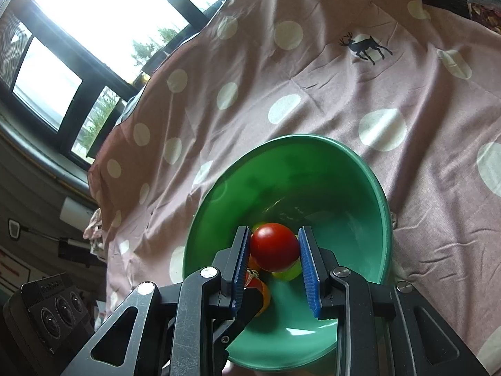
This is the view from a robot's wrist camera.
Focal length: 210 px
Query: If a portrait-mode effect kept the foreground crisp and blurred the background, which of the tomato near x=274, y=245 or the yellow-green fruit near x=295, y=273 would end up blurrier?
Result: The yellow-green fruit
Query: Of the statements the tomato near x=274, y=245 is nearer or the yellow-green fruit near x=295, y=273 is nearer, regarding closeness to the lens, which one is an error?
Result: The yellow-green fruit is nearer
